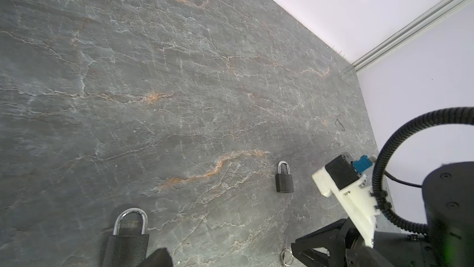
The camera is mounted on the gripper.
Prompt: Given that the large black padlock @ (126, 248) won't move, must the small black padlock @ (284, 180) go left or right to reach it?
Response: left

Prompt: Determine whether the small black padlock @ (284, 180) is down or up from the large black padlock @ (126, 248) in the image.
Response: up

